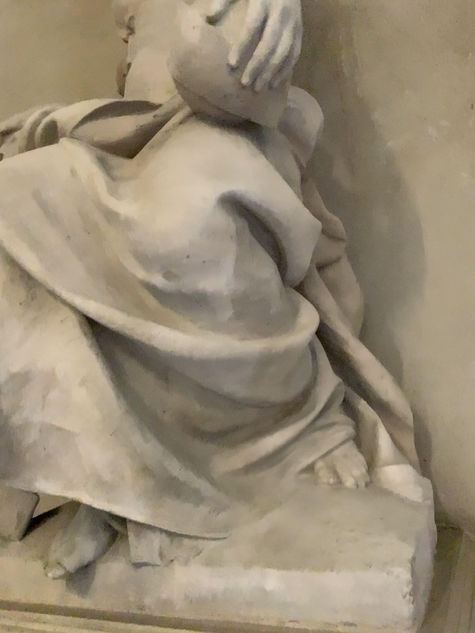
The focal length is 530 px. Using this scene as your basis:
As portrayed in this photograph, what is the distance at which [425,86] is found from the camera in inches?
81.1

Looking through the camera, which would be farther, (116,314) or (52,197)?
(52,197)

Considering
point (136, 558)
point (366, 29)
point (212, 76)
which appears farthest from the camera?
point (366, 29)

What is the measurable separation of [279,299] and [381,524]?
63cm

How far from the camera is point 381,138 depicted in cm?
219

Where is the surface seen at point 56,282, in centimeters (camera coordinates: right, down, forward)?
(-44, -8, 129)

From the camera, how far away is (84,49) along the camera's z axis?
2902 millimetres

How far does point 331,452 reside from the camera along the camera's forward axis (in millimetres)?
1646

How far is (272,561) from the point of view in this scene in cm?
128

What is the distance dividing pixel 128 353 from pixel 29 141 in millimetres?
905

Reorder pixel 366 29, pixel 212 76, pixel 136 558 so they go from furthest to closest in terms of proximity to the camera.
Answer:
pixel 366 29, pixel 136 558, pixel 212 76

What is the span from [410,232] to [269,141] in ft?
2.65

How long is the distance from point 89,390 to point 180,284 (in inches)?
14.3

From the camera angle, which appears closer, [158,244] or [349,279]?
[158,244]

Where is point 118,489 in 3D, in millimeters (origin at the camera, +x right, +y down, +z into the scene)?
(-310, 453, 1375)

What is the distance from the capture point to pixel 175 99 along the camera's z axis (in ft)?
5.75

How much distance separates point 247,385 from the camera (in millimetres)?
1457

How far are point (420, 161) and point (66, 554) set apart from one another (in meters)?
1.83

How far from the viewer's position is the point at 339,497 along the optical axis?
4.78ft

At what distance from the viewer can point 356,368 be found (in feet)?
5.92

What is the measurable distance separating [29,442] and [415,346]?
1428 millimetres

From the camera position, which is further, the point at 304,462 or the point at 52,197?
the point at 304,462

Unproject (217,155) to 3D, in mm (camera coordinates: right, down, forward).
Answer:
(-53, -405, 1354)
